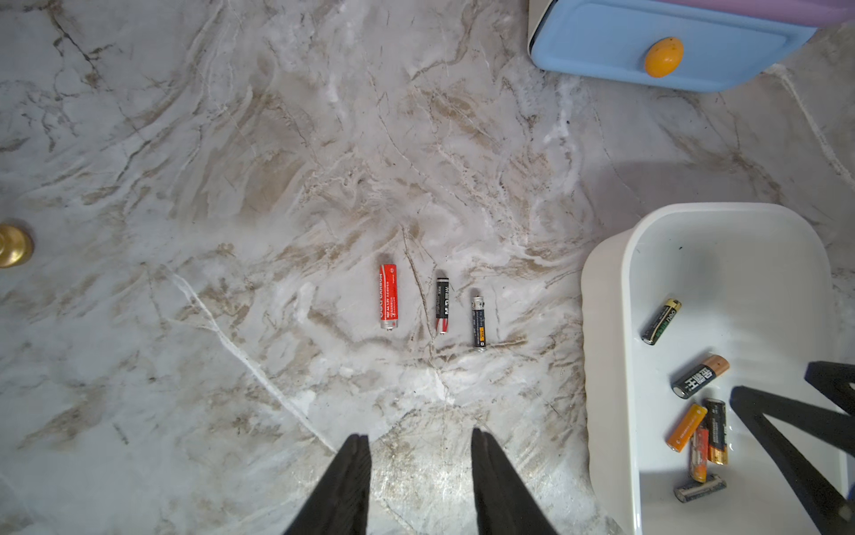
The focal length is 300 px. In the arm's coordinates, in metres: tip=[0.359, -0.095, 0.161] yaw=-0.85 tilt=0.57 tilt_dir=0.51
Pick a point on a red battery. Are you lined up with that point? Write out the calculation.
Red battery: at (388, 297)
Spot straight below the gripper: (398, 360)
Offset right in the picture ≈ -0.008 m
Offset up in the picture ≈ 0.048 m
Picture right, in the arm's axes = (cos(yaw), sin(yaw)) = (cos(-0.85), sin(-0.85)) = (0.660, -0.751)
Picture up, in the arm's axes = (-sin(yaw), cos(yaw)) = (0.751, 0.660)
Move = offset right · picture right + offset up · picture up = -0.008 · (0.660, -0.751) + 0.048 · (0.751, 0.660) = (0.031, 0.038) m
Target = tip + move = (0.359, -0.095) + (0.031, 0.038) = (0.390, -0.057) m
Distance to move = √(0.031² + 0.038²) = 0.049 m
Lined up (within 0.02 m)? 0.049 ≥ 0.02, so no
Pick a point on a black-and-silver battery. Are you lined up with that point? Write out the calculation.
Black-and-silver battery: at (479, 322)
Spot straight below the gripper: (398, 360)
Offset right in the picture ≈ 0.065 m
Offset up in the picture ≈ 0.029 m
Picture right, in the arm's axes = (cos(yaw), sin(yaw)) = (cos(-0.85), sin(-0.85)) = (0.660, -0.751)
Picture up, in the arm's axes = (-sin(yaw), cos(yaw)) = (0.751, 0.660)
Move = offset right · picture right + offset up · picture up = 0.065 · (0.660, -0.751) + 0.029 · (0.751, 0.660) = (0.065, -0.030) m
Target = tip + move = (0.359, -0.095) + (0.065, -0.030) = (0.424, -0.125) m
Distance to move = √(0.065² + (-0.030)²) = 0.072 m
Lined up (within 0.02 m)? 0.072 ≥ 0.02, so no
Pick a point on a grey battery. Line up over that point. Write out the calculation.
Grey battery: at (698, 487)
Spot straight below the gripper: (398, 360)
Offset right in the picture ≈ 0.260 m
Offset up in the picture ≈ -0.107 m
Picture right, in the arm's axes = (cos(yaw), sin(yaw)) = (cos(-0.85), sin(-0.85)) = (0.660, -0.751)
Picture up, in the arm's axes = (-sin(yaw), cos(yaw)) = (0.751, 0.660)
Move = offset right · picture right + offset up · picture up = 0.260 · (0.660, -0.751) + (-0.107) · (0.751, 0.660) = (0.091, -0.266) m
Target = tip + move = (0.359, -0.095) + (0.091, -0.266) = (0.450, -0.361) m
Distance to move = √(0.091² + (-0.266)²) = 0.281 m
Lined up to begin with (within 0.02 m)? 0.281 ≥ 0.02, so no
